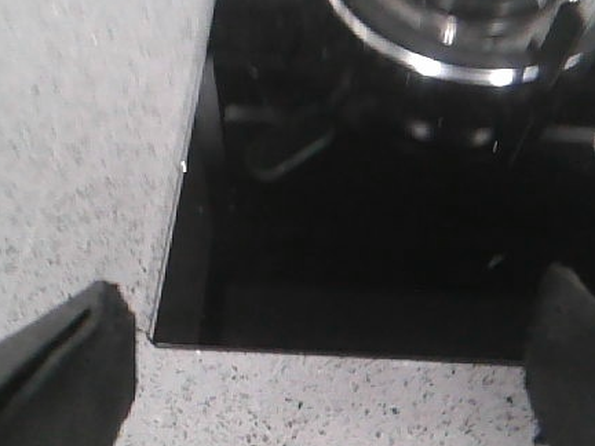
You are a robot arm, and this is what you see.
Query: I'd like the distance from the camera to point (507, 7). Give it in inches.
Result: 13.8 inches.
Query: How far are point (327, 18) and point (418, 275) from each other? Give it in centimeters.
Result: 16.3 centimeters.
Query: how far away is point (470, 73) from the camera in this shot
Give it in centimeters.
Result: 35.0 centimeters.
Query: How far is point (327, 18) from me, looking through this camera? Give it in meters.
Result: 0.376 meters.
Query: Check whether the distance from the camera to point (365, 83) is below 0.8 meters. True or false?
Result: True.
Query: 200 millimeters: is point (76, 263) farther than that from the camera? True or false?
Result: True.
